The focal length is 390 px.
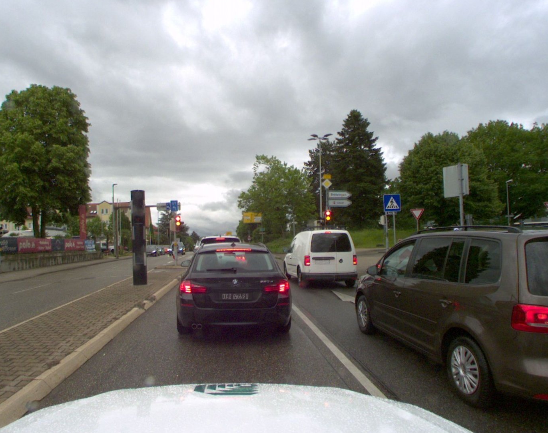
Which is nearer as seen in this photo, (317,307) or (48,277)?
(317,307)

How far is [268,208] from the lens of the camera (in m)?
57.1

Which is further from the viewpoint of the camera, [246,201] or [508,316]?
[246,201]

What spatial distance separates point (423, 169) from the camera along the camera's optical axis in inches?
2144

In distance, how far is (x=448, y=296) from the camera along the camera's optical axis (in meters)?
4.07

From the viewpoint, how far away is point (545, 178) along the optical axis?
65.0 meters

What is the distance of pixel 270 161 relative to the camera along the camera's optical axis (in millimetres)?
56462

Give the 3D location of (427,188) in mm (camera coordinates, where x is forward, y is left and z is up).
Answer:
(53634, -19241, 3385)

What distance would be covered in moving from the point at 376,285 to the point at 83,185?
36614 mm

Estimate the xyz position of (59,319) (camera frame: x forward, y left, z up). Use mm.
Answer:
(6391, 3857, -1817)

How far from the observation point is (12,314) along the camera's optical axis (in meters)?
7.60

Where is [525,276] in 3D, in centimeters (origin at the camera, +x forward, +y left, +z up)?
(397, -229, -57)

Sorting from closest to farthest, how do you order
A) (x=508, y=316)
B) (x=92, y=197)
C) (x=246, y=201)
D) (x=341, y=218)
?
1. (x=508, y=316)
2. (x=92, y=197)
3. (x=246, y=201)
4. (x=341, y=218)

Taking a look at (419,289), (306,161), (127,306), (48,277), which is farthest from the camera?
(306,161)

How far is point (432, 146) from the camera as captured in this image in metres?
55.7

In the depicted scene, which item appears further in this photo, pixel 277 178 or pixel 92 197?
pixel 277 178

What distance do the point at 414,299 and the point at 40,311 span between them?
25.2ft

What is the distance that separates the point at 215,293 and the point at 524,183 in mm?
72618

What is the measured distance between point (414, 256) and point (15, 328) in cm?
605

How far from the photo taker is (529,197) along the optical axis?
6791cm

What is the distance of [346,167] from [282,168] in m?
12.4

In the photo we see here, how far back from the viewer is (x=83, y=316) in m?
6.66

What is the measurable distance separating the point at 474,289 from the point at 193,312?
134 inches
